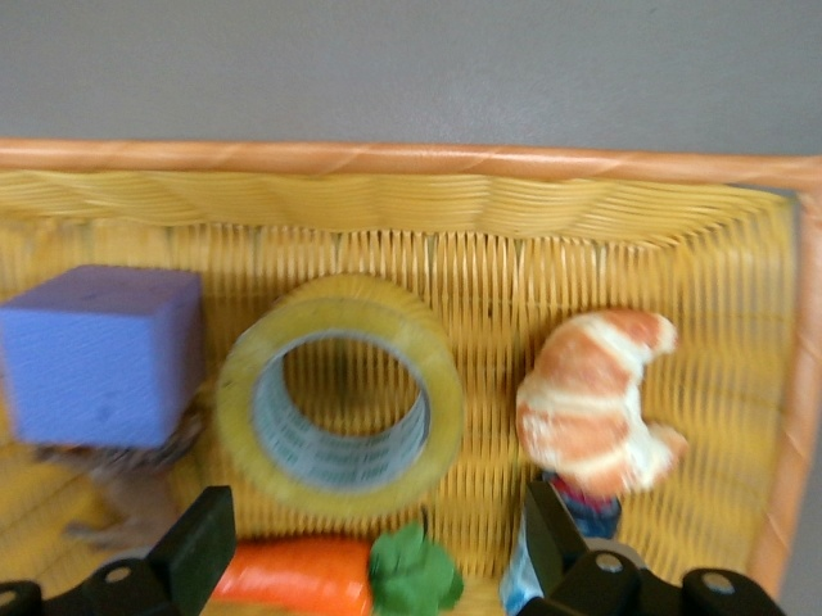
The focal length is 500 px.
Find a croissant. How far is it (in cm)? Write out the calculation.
Pixel: (581, 426)
Edge pixels: (590, 313), (607, 497)
Size in the image = sqrt((607 - 590)**2 + (497 - 313)**2) = 185 px
Physical size ~ 9.1 cm
Depth = focal length * physical size / size in the image = 500 * 9.1 / 185 = 24.6 cm
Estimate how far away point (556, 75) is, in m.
0.233
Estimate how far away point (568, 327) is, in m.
0.240
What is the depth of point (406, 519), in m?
0.289
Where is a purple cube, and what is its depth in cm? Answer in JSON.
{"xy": [104, 362], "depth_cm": 19.9}
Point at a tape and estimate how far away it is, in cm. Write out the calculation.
Pixel: (317, 471)
Edge pixels: (266, 314), (425, 491)
Size in the image = sqrt((425 - 266)**2 + (491 - 314)**2) = 238 px
Physical size ~ 11.1 cm
Depth = focal length * physical size / size in the image = 500 * 11.1 / 238 = 23.3 cm
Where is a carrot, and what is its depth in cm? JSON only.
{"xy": [306, 574], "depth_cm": 27.4}
